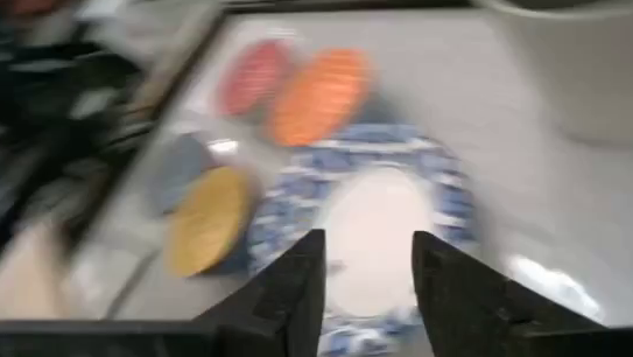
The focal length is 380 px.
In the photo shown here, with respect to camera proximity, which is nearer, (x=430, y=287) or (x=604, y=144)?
(x=430, y=287)

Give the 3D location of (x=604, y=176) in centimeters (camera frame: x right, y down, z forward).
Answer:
(18.1, -0.1, 22.8)

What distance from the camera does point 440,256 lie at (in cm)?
8.3

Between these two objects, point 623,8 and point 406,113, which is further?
point 406,113

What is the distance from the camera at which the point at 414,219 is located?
0.962 ft

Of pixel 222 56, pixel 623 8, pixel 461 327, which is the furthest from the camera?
pixel 222 56

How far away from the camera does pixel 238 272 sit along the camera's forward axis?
382mm

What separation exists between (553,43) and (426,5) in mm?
229

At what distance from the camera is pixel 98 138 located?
27.28 inches

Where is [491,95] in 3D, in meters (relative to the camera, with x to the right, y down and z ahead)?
(0.145, -0.069, 0.305)

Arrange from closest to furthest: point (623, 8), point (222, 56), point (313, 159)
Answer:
1. point (623, 8)
2. point (313, 159)
3. point (222, 56)

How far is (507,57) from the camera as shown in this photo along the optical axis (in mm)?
311

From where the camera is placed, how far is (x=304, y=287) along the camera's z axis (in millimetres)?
73

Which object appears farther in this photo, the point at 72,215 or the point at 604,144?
the point at 72,215

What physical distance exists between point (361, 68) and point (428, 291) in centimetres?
30.9

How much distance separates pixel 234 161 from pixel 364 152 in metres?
0.211

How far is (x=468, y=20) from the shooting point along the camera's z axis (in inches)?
14.09

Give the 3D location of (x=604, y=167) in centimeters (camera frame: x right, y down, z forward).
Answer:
(18.3, -0.7, 23.0)

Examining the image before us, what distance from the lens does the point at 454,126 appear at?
31.3 cm

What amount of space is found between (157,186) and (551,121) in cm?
51.6

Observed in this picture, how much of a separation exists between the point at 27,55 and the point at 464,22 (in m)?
0.580

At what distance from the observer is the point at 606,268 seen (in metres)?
0.206

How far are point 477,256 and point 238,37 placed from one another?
1.844ft
